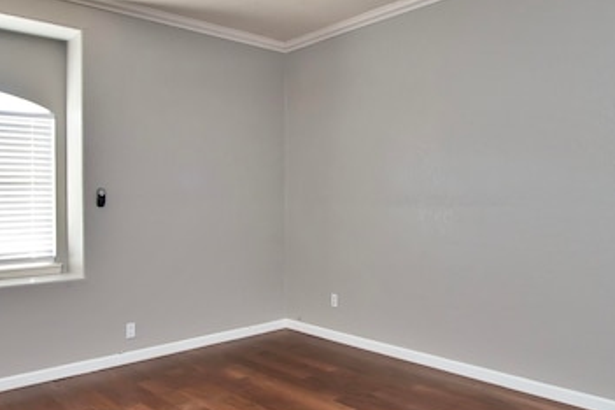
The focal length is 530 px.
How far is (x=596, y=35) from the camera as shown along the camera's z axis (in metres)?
3.20

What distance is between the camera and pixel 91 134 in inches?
153

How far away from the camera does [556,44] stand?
337 cm

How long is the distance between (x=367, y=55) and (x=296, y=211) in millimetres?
1576

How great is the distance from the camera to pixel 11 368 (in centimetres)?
349

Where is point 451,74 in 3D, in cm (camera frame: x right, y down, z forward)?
(104, -95, 390)

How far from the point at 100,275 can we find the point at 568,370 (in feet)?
10.8

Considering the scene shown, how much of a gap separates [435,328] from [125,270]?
2.42m

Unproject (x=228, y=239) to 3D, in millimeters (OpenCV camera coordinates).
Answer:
(-719, 312, 4742)

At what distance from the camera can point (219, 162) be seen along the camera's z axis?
4679mm

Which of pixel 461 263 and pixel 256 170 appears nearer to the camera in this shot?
pixel 461 263

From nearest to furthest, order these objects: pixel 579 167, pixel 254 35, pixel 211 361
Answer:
pixel 579 167, pixel 211 361, pixel 254 35

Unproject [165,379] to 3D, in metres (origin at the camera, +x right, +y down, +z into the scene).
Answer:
(-1.01, 1.24, 3.69)

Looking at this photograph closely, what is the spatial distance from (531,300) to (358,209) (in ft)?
5.28

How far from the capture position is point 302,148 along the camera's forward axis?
5044 millimetres

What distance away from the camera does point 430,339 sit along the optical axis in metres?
4.03

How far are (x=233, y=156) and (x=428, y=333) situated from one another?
2258 millimetres

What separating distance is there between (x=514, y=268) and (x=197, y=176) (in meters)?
2.61

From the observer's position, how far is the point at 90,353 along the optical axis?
3855mm

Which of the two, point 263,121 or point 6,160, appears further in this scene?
point 263,121

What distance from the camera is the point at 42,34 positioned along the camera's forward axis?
3.86 metres

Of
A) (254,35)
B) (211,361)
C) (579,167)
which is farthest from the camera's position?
(254,35)

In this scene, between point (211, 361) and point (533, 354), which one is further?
point (211, 361)
